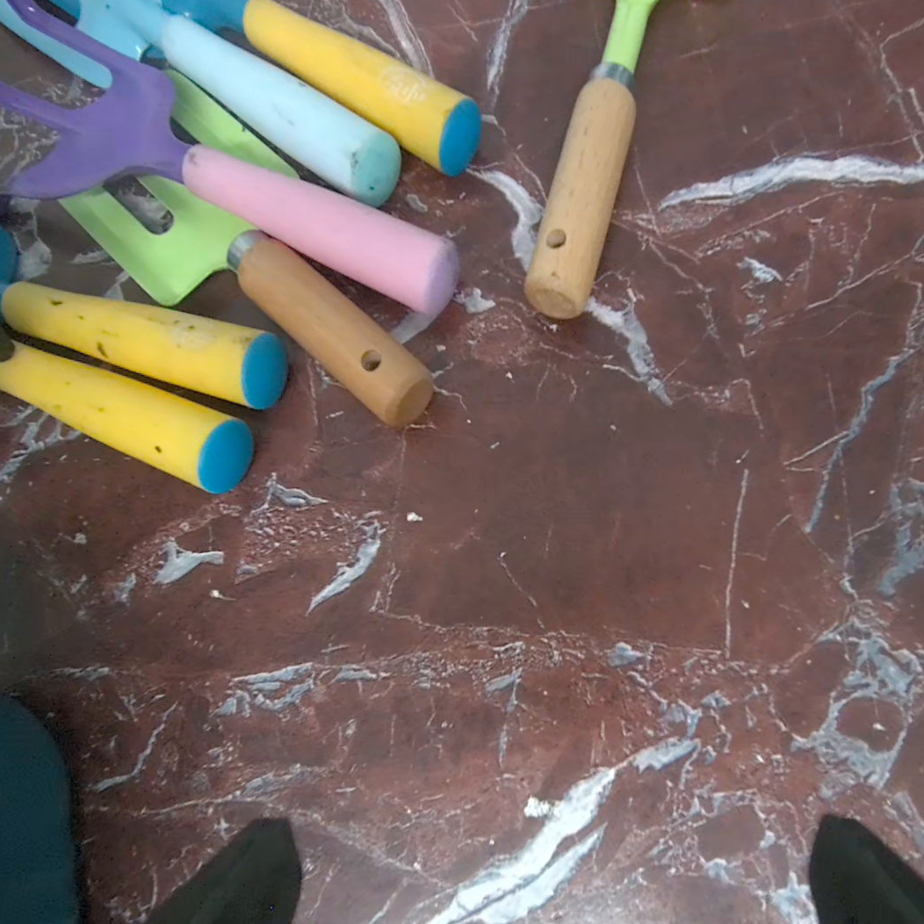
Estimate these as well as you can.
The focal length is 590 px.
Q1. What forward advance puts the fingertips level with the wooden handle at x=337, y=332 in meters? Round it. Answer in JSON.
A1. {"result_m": 0.14}

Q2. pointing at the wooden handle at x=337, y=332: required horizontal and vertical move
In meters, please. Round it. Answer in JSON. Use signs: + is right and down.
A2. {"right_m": -0.07, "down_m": -0.05}

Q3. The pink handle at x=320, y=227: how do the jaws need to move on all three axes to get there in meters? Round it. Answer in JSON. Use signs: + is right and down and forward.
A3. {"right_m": -0.08, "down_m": -0.08, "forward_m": 0.17}

